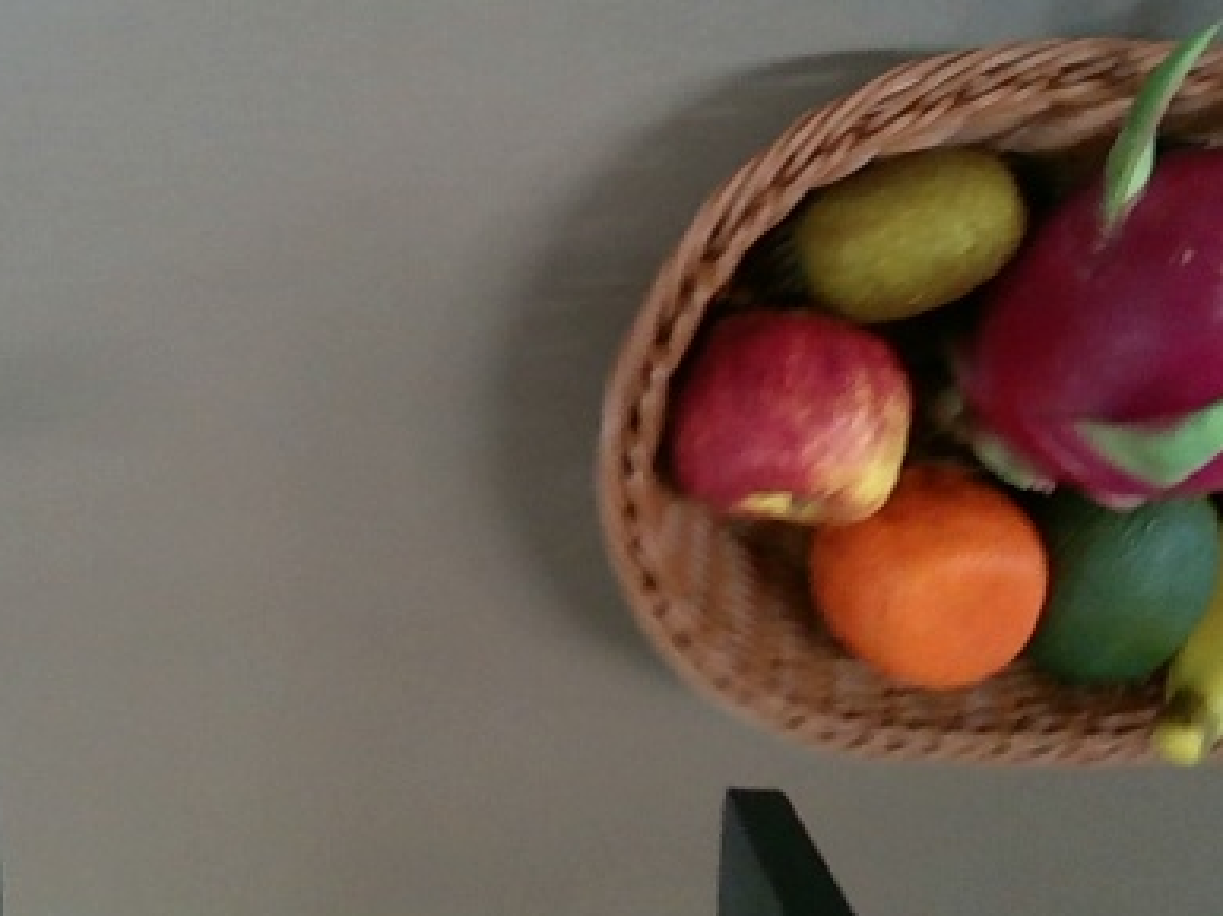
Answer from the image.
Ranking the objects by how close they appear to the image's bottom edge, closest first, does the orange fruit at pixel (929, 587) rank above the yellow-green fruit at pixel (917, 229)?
yes
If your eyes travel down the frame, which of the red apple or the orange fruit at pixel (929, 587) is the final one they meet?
the orange fruit
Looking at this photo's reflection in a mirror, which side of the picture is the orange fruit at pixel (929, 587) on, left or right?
left
